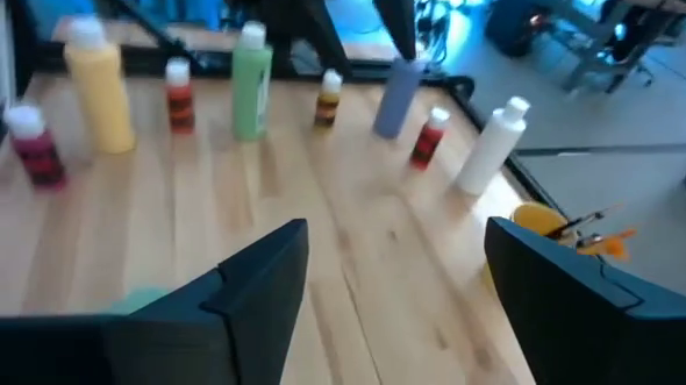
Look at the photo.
the magenta bottle at (31, 140) distance (gripper tips) (cm) = 44.2
tool tip to the green bottle at (251, 54) along axis (cm) = 40.7
the green bottle at (251, 54) side-to-side offset from the gripper axis (cm; use signs: + is left) = 16.2
Up or down in image to aim the fingers at the green bottle at (251, 54) = up
